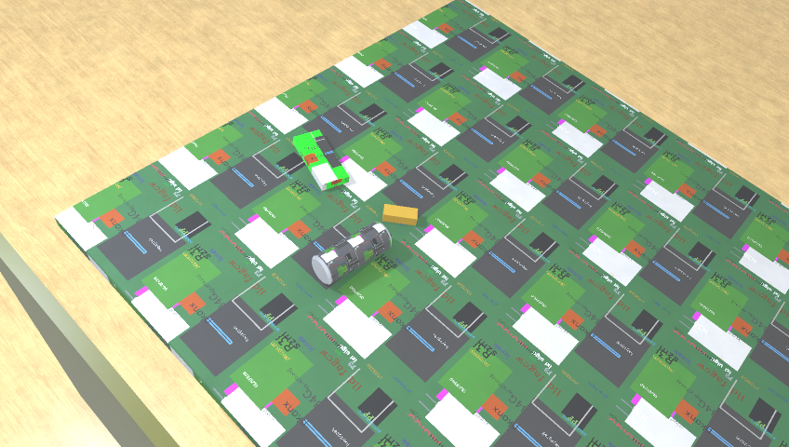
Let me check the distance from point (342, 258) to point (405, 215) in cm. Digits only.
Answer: 17
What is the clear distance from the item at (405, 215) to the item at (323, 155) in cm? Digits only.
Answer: 9
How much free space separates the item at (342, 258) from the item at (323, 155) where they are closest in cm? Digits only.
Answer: 12
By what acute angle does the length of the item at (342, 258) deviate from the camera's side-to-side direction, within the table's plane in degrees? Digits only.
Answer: 40
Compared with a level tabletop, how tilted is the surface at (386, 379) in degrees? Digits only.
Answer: 0
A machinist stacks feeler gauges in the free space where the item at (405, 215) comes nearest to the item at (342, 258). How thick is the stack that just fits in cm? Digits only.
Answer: 3
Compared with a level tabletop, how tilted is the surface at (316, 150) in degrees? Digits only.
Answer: 0
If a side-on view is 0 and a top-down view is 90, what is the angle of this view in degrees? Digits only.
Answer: 52
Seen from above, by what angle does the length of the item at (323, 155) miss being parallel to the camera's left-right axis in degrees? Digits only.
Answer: 60
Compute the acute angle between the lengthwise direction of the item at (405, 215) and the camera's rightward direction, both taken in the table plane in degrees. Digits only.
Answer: 4
